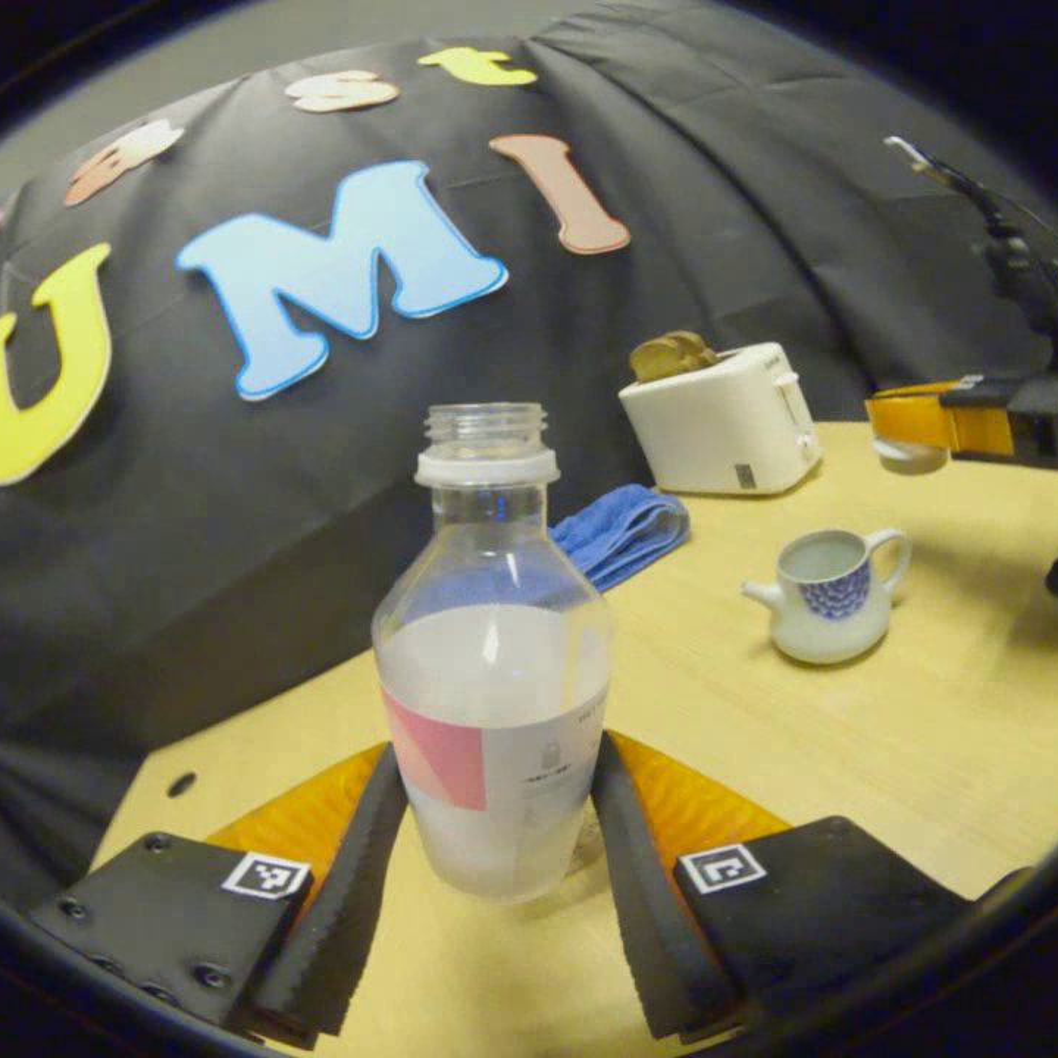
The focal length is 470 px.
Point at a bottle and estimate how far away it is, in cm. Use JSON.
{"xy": [492, 626], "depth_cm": 9.4}
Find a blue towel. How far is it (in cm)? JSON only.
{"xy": [629, 526], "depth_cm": 52.5}
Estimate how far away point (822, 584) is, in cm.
22.4
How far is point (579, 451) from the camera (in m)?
0.582
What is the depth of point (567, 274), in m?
0.536
